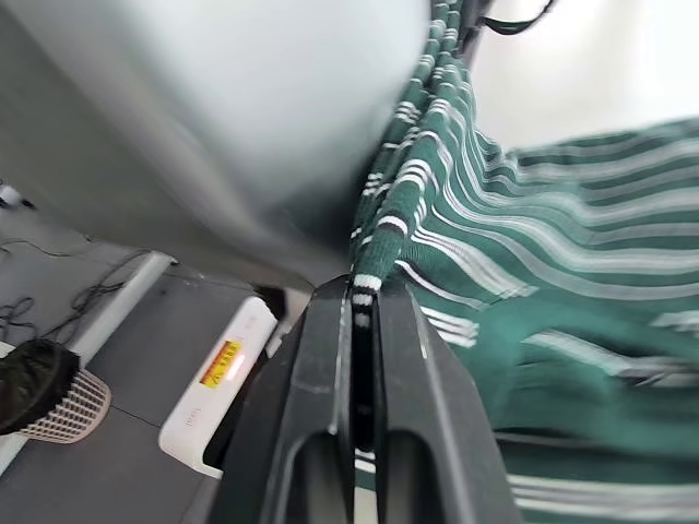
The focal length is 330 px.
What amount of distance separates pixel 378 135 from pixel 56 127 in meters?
0.11

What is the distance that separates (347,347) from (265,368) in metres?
0.02

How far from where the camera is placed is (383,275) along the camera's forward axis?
0.08 m

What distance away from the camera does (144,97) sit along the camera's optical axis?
9.0 centimetres

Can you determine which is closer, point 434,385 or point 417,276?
point 434,385

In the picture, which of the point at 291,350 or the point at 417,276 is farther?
the point at 417,276

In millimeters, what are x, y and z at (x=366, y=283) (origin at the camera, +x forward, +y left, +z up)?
(78, -3, -2)

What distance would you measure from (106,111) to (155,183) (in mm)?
26

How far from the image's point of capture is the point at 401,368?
61 millimetres

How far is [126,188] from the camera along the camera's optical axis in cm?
12.2

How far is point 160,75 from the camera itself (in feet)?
0.29

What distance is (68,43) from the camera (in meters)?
0.08

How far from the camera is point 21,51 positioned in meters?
0.08

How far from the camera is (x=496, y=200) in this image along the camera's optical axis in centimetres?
16.5

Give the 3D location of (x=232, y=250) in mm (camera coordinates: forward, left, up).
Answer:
(130, 48, 10)

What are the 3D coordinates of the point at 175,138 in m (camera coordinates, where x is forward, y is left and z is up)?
(0.099, 0.053, 0.041)

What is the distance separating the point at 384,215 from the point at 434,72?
0.10m

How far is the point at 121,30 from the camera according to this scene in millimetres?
79

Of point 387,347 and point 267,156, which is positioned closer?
point 387,347

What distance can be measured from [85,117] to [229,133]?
0.04m
